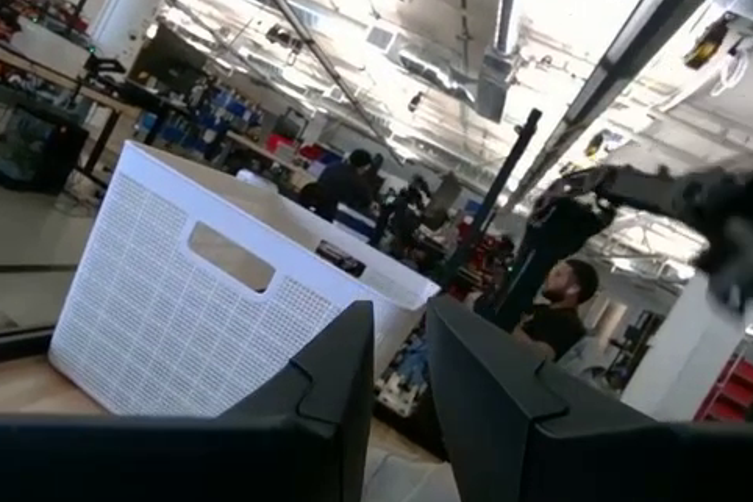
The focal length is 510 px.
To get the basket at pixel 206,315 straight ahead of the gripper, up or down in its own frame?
Move the gripper down.
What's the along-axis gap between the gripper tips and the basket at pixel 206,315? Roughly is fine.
0.28 m from the fingertips.
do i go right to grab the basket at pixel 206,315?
no
